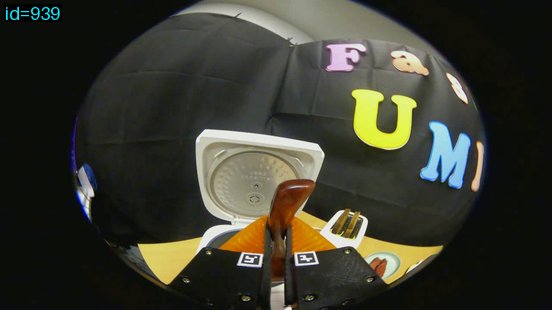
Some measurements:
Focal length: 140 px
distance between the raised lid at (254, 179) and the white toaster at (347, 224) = 30 centimeters.
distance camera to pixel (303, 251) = 7 centimeters.
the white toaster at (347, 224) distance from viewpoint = 31 centimeters.
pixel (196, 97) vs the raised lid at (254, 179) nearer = The raised lid at (254, 179).
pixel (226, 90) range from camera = 78 centimeters.
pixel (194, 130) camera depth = 75 centimeters.
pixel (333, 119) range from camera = 65 centimeters.
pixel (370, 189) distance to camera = 54 centimeters.
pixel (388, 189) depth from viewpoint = 48 centimeters.
